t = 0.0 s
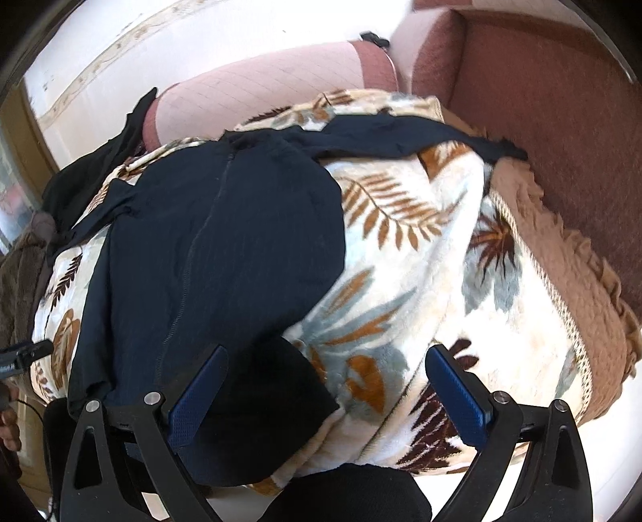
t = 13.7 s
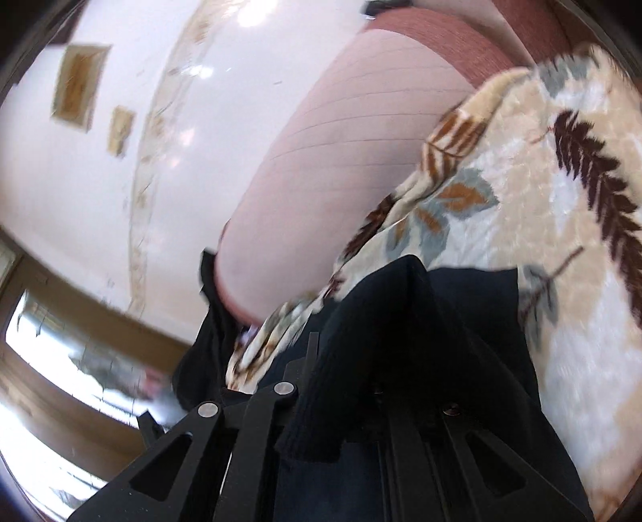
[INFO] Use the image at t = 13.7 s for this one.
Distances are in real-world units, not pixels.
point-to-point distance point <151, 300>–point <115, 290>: 0.285 meters
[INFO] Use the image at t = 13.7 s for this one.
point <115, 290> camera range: 1.032 meters
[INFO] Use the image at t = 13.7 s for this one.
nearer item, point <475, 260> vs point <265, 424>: point <265, 424>
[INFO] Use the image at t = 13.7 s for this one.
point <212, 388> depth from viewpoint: 0.649 meters
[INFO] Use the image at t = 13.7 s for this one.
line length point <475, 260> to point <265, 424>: 0.217 meters
